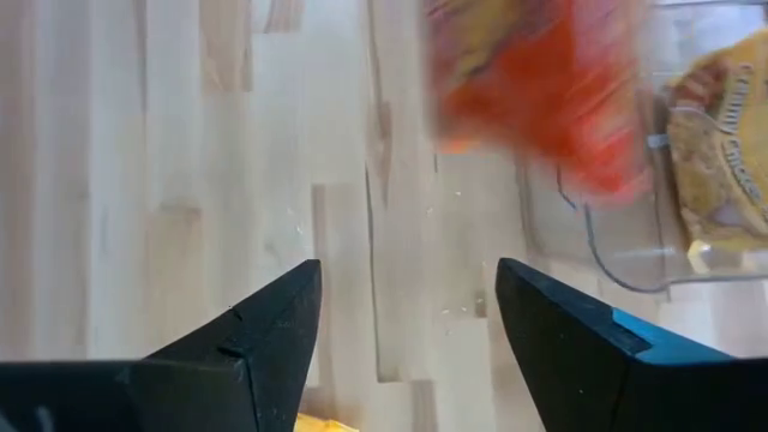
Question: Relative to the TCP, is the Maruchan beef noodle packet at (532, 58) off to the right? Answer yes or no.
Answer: yes

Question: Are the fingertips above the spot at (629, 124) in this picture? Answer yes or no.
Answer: no

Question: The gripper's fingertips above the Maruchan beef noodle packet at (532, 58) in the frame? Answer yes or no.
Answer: no

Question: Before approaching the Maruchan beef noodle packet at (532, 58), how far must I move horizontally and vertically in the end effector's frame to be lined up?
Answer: 4.5 inches right and 2.6 inches up

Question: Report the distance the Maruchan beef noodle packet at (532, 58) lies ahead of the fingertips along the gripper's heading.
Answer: about 9.8 inches

